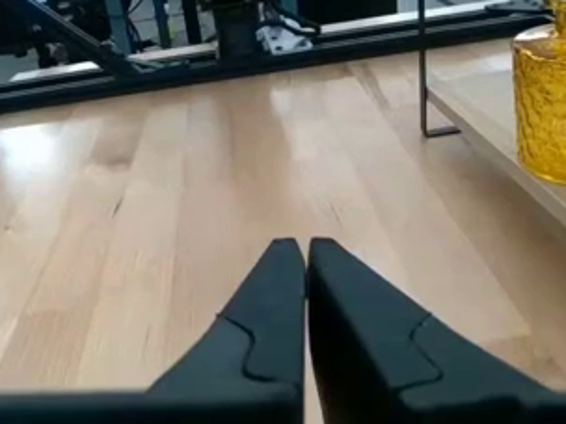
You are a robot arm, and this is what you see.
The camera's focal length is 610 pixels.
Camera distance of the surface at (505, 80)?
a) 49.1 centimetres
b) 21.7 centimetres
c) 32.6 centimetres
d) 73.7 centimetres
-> a
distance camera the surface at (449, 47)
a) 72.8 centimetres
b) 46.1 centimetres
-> a
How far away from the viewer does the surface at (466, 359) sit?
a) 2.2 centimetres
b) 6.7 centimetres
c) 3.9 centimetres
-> b
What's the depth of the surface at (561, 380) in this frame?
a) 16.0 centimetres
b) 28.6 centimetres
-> b
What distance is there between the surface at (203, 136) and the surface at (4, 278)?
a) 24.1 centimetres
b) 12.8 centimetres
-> a
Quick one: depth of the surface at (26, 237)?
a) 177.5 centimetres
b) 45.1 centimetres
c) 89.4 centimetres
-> b
